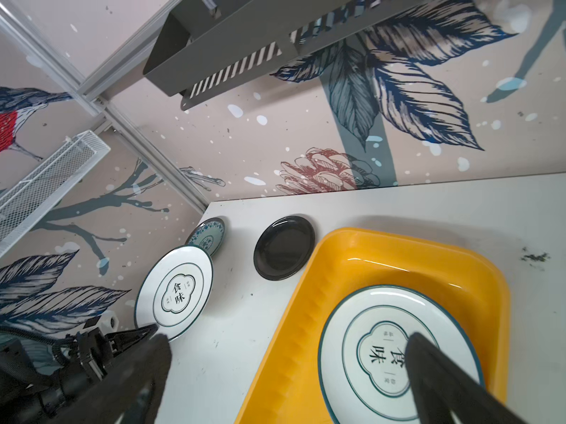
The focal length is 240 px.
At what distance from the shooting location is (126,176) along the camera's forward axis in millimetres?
676

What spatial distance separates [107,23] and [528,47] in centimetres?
67.5

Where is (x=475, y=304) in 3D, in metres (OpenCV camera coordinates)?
(0.252, 0.113, 0.307)

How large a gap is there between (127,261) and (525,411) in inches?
32.12

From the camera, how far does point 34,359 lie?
0.53 meters

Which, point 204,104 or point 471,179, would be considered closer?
point 471,179

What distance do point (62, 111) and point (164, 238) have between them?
38.5 centimetres

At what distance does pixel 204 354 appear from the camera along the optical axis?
18.92 inches

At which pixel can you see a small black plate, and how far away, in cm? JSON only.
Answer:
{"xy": [284, 247], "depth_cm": 53.4}

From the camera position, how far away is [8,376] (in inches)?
12.70

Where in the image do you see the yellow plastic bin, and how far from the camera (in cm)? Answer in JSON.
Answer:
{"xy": [354, 242], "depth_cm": 40.6}

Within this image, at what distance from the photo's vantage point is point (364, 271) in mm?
414

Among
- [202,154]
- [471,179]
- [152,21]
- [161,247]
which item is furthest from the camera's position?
[161,247]

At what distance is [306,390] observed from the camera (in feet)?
1.16

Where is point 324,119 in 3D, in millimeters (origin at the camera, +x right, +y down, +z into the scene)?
(82, -168, 461)

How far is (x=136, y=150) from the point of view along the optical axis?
2.259 feet

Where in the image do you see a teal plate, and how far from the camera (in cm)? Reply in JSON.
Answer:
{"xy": [207, 235], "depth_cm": 71.0}

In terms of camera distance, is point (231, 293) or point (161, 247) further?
point (161, 247)

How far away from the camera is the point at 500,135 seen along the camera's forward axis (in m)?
0.37

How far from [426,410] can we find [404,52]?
1.299 ft
